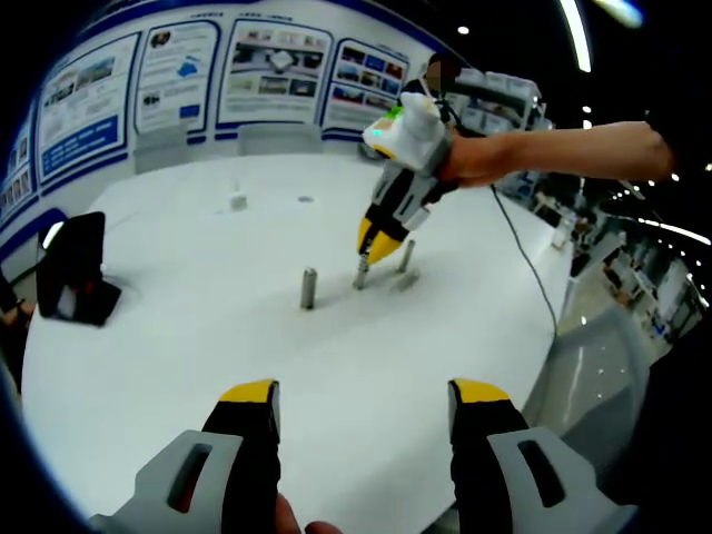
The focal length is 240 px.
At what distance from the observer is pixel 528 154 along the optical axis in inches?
7.55

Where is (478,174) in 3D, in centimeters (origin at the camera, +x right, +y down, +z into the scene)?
(13.2, -10.9, 22.3)

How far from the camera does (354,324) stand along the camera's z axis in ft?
0.915

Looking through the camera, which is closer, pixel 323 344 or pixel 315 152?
pixel 323 344

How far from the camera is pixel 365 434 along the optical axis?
17.6 cm

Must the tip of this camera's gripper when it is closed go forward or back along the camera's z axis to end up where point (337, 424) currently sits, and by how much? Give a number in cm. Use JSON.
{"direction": "forward", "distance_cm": 6.4}

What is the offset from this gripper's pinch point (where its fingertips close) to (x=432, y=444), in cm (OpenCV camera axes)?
(6.5, 10.4, 5.8)

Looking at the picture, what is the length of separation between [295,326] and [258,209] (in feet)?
1.045

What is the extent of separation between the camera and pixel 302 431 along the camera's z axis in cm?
16.7

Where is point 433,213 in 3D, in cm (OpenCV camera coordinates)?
(22.0, -17.9, 67.1)

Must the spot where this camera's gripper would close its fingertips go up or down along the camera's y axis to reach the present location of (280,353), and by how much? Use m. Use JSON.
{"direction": "down", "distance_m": 0.025}

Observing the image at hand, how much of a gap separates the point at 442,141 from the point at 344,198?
0.425 metres

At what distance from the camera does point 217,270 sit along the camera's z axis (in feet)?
0.972

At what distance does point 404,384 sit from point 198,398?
8.19 inches

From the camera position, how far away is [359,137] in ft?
7.556

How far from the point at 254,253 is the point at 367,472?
329 millimetres

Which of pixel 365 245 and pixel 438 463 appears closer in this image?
pixel 438 463

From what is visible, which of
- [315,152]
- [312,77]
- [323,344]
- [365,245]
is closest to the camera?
[323,344]

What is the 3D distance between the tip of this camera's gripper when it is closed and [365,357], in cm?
13.3

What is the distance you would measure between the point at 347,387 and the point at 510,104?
2.936m

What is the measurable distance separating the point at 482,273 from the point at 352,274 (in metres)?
0.282

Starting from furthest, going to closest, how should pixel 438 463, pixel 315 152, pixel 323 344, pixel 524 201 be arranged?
pixel 524 201 > pixel 315 152 > pixel 323 344 > pixel 438 463

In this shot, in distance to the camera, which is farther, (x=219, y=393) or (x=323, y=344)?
(x=323, y=344)

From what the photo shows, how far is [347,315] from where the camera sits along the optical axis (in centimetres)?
28.9

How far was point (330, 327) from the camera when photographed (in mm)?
268

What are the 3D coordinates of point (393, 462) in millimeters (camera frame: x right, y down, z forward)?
(29, 166, 156)

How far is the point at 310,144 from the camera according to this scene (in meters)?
1.034
